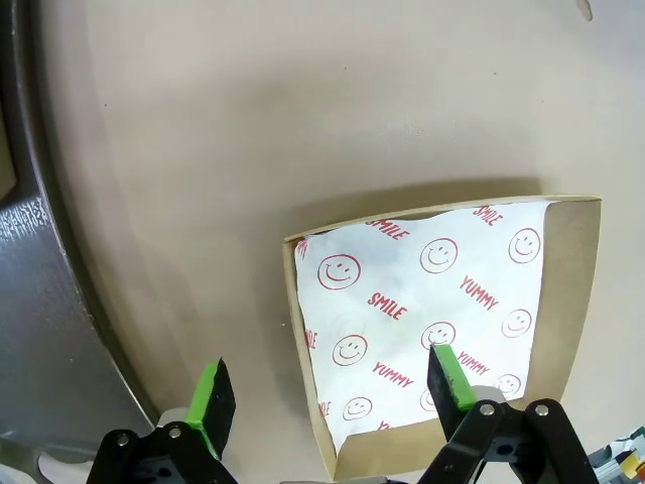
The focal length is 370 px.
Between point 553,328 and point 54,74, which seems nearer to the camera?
point 54,74

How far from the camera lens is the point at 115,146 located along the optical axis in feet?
0.45

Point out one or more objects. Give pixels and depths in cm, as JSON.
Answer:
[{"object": "empty paper-lined box", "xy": [433, 313], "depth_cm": 16.9}]

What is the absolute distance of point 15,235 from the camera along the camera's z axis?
148mm

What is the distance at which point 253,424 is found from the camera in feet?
0.63

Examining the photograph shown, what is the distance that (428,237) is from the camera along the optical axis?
0.15 meters

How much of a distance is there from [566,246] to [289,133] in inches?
5.39

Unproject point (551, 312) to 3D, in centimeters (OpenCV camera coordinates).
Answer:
(12.2, 3.4, 16.5)

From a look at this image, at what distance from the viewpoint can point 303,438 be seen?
198 millimetres

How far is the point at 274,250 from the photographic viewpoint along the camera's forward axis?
0.16 metres

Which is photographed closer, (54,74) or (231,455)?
(54,74)

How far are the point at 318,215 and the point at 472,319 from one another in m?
0.09

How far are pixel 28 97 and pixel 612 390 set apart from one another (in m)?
0.41

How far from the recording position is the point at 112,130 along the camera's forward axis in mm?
136

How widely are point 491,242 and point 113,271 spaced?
0.18 m

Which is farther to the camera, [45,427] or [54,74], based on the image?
[45,427]

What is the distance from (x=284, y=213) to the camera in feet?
0.49

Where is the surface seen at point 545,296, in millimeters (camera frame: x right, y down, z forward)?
(118, 26, 166)
